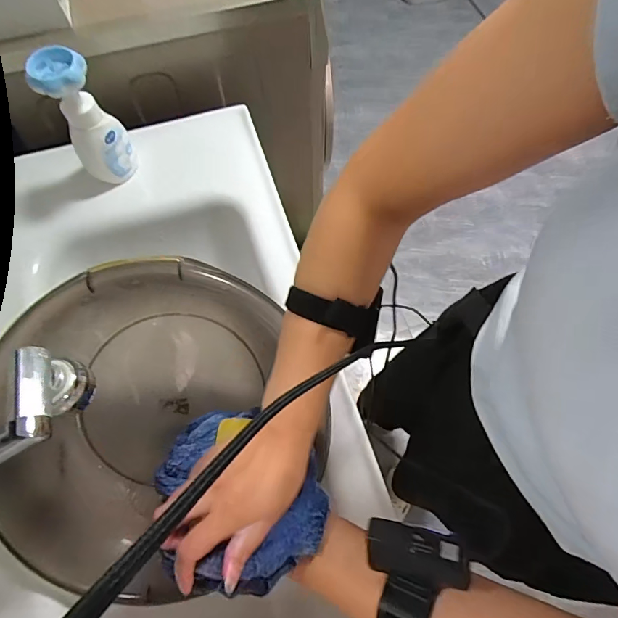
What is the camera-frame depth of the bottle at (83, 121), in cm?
59.7
